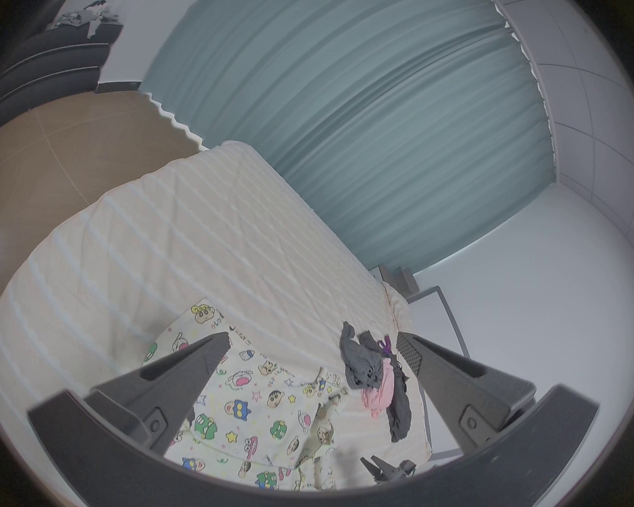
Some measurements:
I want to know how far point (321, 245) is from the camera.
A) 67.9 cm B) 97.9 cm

B

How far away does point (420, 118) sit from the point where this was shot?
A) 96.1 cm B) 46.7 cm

A

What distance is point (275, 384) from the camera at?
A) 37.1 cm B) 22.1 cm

A

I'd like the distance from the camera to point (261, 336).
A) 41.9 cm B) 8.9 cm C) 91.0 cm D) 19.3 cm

A

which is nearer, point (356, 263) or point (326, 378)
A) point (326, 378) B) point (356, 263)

A

